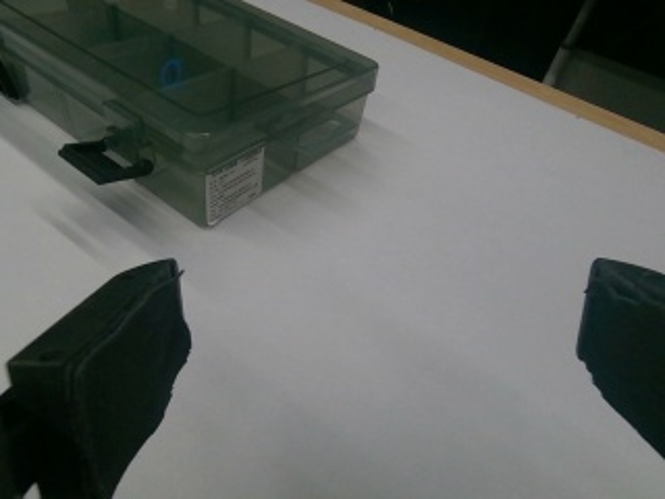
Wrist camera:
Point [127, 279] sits 84 mm from the camera.
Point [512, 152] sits 304 mm from the camera.
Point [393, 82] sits 350 mm from the camera.
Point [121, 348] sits 69 mm from the camera.
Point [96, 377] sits 62 mm from the camera.
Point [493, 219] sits 248 mm from the camera.
